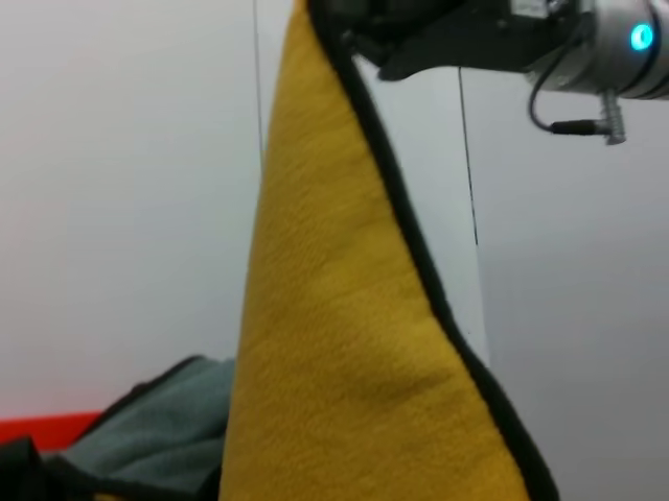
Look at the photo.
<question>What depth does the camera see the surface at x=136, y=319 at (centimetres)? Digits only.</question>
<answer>51.5</answer>
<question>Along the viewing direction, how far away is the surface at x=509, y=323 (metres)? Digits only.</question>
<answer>0.834</answer>
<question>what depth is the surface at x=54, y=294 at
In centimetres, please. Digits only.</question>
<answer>47.5</answer>
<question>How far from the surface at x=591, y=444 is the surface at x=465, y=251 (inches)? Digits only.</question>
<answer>11.0</answer>
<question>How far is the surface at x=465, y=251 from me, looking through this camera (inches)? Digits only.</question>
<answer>33.8</answer>
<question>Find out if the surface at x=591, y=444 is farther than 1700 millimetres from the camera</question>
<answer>Nope.</answer>
